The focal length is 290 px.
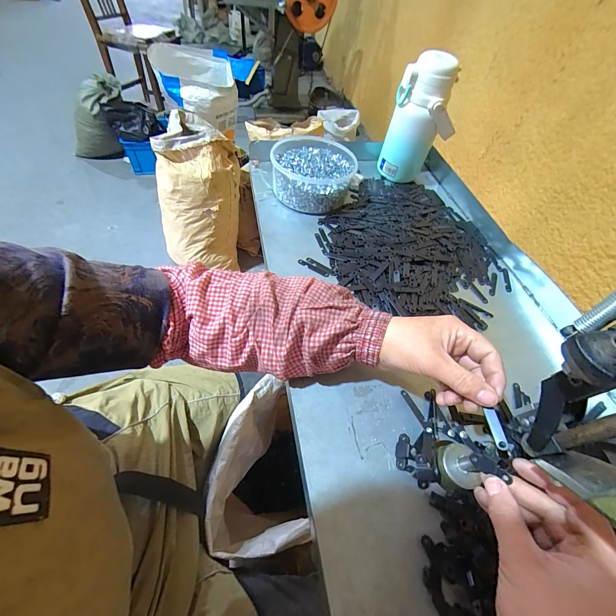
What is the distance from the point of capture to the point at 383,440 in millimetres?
300

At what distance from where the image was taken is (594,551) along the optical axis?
17.6 centimetres

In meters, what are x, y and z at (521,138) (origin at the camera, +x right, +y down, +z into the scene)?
(0.901, -0.715, 1.208)

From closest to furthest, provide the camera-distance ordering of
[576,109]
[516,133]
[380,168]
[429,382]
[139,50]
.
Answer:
1. [429,382]
2. [380,168]
3. [576,109]
4. [516,133]
5. [139,50]

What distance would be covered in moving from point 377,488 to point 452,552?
0.075 meters

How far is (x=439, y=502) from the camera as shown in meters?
0.269

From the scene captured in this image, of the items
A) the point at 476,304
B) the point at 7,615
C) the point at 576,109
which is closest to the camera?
the point at 7,615

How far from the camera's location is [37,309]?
20.2cm

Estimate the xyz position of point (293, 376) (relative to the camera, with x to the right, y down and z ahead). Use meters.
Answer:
(-0.016, 0.074, 0.309)

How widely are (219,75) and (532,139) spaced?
4.583ft

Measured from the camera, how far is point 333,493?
0.266 metres

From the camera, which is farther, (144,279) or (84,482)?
(144,279)

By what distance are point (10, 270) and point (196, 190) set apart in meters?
1.006

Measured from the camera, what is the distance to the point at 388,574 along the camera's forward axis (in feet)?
0.783

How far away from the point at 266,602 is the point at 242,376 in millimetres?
349

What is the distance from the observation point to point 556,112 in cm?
104.1

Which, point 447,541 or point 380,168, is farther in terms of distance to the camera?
point 380,168

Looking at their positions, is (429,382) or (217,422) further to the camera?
(217,422)

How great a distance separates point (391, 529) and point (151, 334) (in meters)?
0.287

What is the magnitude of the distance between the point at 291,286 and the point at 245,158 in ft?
4.604

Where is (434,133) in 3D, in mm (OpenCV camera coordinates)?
(231, -319, 523)

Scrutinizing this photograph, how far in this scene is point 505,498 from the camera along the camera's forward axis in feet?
0.718

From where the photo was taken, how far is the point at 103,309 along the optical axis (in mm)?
240
